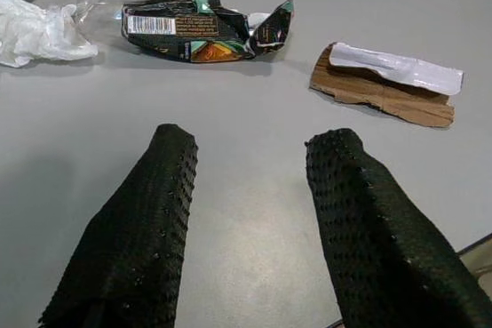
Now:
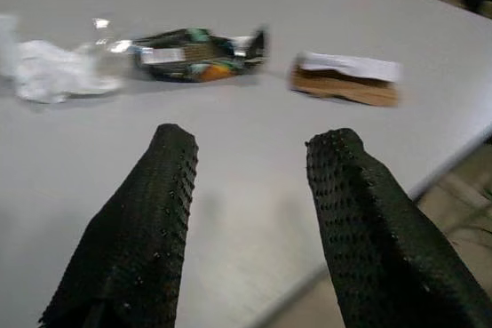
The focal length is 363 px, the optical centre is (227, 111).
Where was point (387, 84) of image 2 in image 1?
[436, 97]
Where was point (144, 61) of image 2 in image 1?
[131, 30]
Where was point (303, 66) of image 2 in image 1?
[330, 59]
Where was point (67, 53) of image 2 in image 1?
[42, 10]
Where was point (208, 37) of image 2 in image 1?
[214, 9]
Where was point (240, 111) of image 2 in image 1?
[234, 106]
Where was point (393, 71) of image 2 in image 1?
[448, 81]
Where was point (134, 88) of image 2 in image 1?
[115, 60]
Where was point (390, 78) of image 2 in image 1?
[441, 89]
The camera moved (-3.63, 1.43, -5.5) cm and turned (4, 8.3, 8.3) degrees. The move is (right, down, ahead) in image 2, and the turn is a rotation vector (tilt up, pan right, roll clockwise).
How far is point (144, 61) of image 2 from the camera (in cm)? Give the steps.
Same point in image 1: (131, 30)
Lens distortion: small
With the camera's turn undone = (131, 30) rotated by (-4, -8.3, -8.3) degrees = (64, 72)
Shift in x = 64 − 144 = -80 px
Pixels from centre = 64 − 227 = -163 px
Depth = (focal length × move right − pixels from centre × move ahead) ÷ shift = (363 × (-3.63) − (-163) × (-5.5)) ÷ (-80) = (-1317.69 − 896.5) ÷ (-80) = -2214.19 ÷ (-80) = 27.7 cm
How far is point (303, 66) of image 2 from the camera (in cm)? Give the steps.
Same point in image 1: (330, 59)
Lens distortion: small
With the camera's turn undone = (330, 59) rotated by (-4, -8.3, -8.3) degrees = (268, 76)
Shift in x = 268 − 303 = -35 px
Pixels from centre = 268 − 227 = 41 px
Depth = (focal length × move right − pixels from centre × move ahead) ÷ shift = (363 × (-3.63) − 41 × (-5.5)) ÷ (-35) = (-1317.69 − (-225.5)) ÷ (-35) = -1092.19 ÷ (-35) = 31.2 cm
